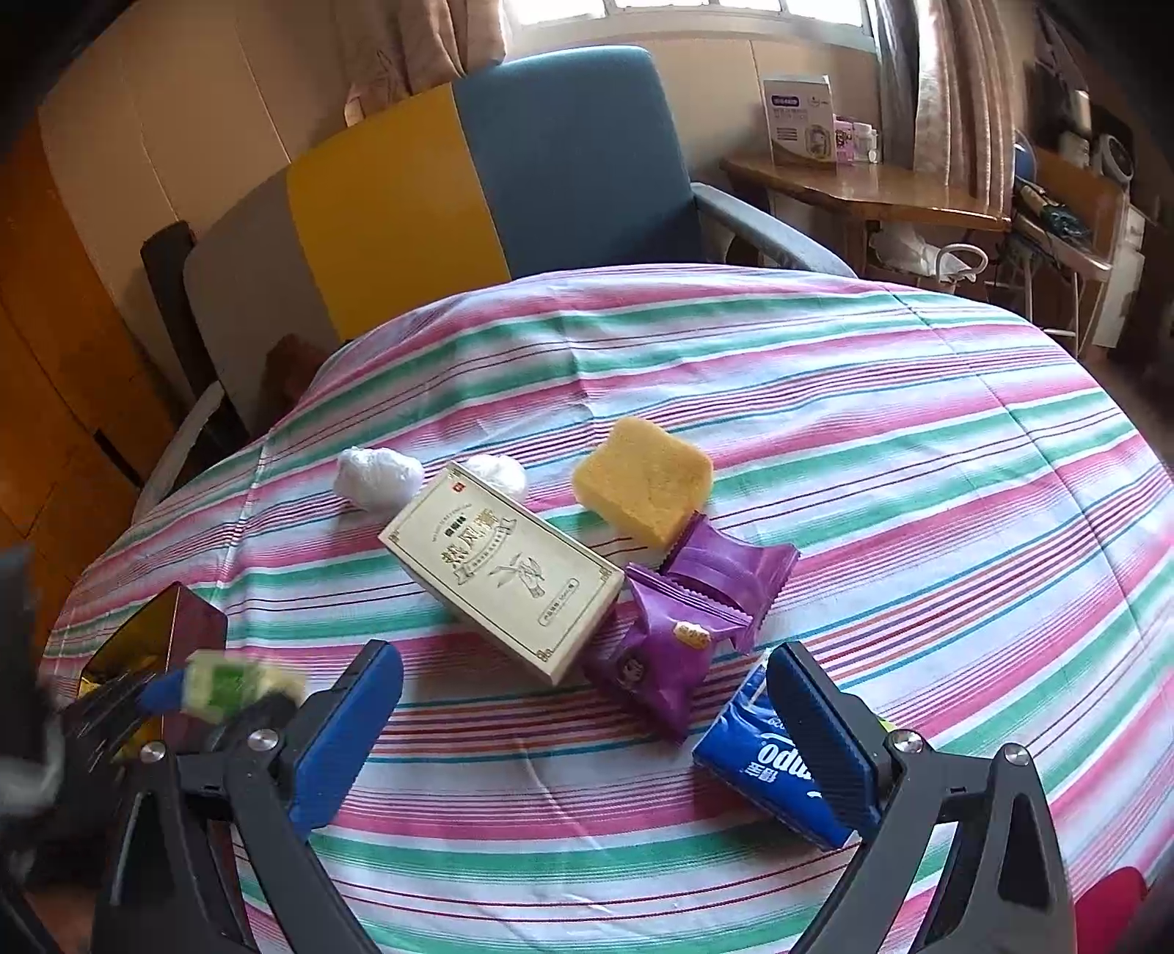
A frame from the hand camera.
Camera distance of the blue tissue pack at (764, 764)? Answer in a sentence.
In camera coordinates, the blue tissue pack at (764, 764) has a depth of 13.5 centimeters.
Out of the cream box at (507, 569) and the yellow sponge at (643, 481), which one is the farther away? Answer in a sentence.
Of the cream box at (507, 569) and the yellow sponge at (643, 481), the one farther from the camera is the yellow sponge.
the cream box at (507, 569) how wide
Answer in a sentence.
Measured across, the cream box at (507, 569) comes to 5.0 centimeters.
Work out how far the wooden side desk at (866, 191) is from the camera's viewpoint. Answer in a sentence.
Seen from the camera, the wooden side desk at (866, 191) lies at a depth of 53.5 centimeters.
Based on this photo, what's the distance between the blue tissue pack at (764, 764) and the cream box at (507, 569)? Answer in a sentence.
The 3D distance between the blue tissue pack at (764, 764) and the cream box at (507, 569) comes to 12.5 centimeters.
